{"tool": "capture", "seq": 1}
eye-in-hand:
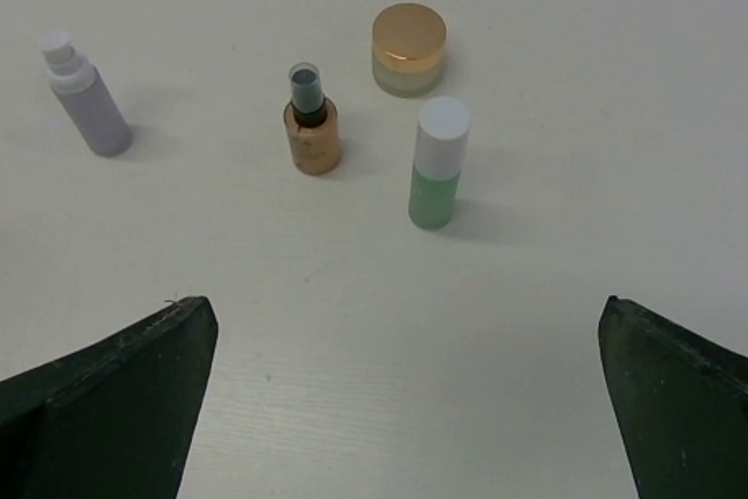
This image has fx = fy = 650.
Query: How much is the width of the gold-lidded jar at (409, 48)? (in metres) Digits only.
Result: 0.054
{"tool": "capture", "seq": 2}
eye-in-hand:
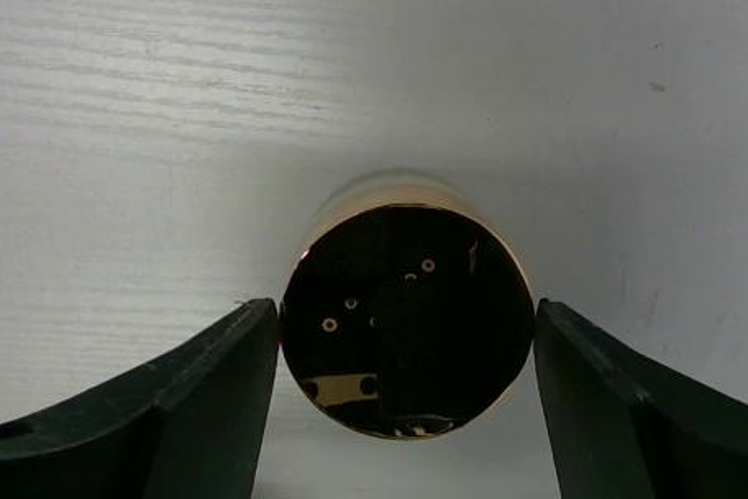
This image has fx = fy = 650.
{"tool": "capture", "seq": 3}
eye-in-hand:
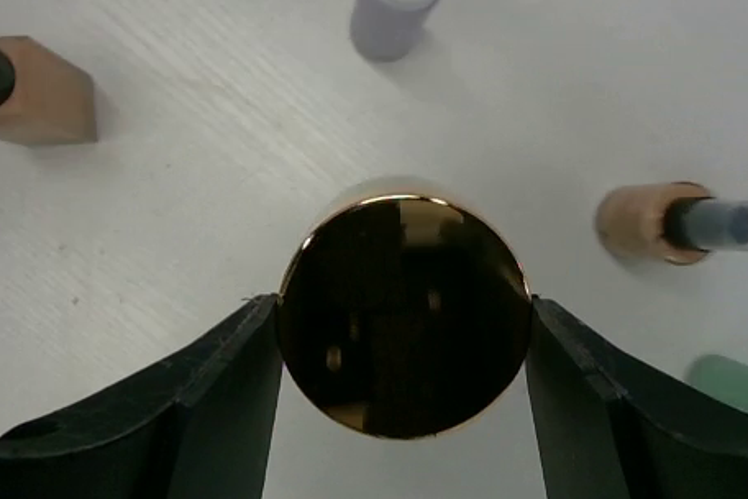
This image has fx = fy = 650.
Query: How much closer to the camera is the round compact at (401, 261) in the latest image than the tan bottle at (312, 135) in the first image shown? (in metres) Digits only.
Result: 0.292
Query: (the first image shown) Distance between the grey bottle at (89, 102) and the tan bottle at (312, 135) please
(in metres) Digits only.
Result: 0.145
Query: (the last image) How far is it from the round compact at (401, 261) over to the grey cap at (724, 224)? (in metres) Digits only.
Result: 0.154
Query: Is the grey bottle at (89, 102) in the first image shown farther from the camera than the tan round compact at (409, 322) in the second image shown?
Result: Yes
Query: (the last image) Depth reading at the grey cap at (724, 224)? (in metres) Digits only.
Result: 0.234
